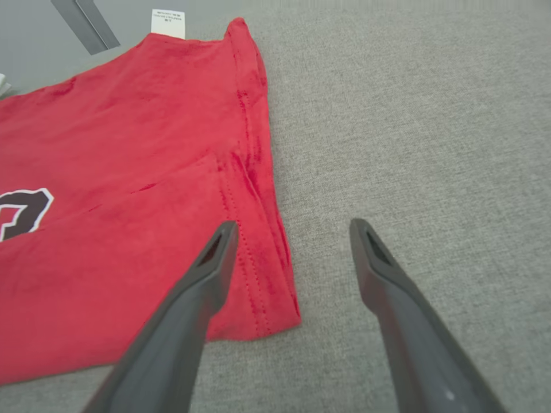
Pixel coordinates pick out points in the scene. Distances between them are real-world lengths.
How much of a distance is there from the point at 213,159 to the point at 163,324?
100 mm

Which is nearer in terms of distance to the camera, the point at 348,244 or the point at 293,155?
the point at 348,244

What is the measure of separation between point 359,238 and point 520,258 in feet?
0.247

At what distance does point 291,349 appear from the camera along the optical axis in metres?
0.113

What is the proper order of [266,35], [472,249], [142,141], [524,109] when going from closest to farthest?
[472,249] → [524,109] → [142,141] → [266,35]

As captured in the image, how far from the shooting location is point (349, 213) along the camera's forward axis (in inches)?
5.34

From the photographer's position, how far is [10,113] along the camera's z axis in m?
0.247

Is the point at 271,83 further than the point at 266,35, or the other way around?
the point at 266,35

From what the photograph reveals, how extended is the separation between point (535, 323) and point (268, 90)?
0.190 meters

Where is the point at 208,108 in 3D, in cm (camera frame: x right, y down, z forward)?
(-4.5, -6.6, 19.1)

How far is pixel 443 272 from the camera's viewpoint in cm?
11.5

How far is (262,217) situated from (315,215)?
27 millimetres

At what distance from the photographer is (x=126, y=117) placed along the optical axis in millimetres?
205

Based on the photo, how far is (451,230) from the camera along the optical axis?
0.123 metres

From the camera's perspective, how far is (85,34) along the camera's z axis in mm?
594

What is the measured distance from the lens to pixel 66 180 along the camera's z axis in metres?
0.183

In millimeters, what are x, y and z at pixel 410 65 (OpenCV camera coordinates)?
(92, -97, 189)

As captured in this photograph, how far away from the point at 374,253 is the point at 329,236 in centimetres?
4.3

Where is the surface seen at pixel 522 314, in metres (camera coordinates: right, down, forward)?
(0.094, 0.041, 0.102)

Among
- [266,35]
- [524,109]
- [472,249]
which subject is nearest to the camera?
[472,249]

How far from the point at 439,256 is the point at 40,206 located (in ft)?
0.730

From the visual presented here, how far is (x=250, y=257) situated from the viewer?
12.5 centimetres

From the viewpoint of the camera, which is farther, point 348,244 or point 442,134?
point 442,134
